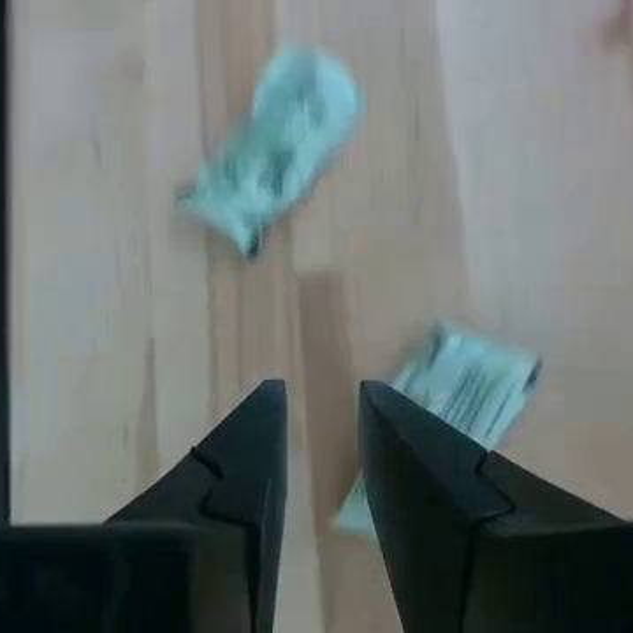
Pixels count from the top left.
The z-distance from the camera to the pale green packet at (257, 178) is 0.153 meters.
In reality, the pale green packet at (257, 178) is 0.025 meters wide.
